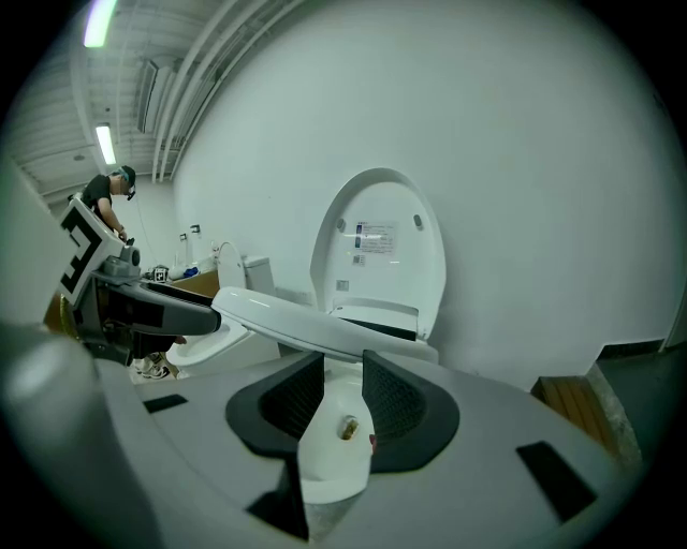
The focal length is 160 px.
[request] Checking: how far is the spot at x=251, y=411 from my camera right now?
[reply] That's 1.7 inches.
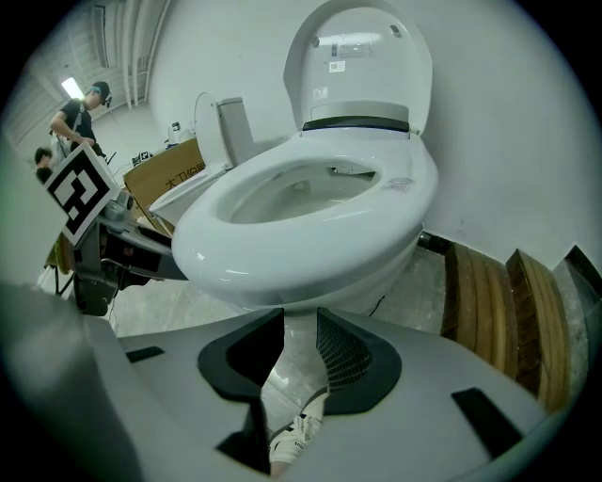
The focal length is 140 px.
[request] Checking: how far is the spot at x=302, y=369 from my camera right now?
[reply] That's 13.2 inches.
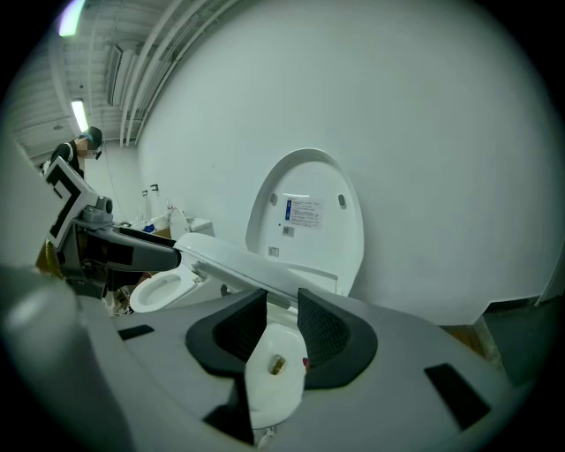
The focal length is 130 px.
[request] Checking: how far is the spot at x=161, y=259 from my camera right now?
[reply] That's 4.3 inches.
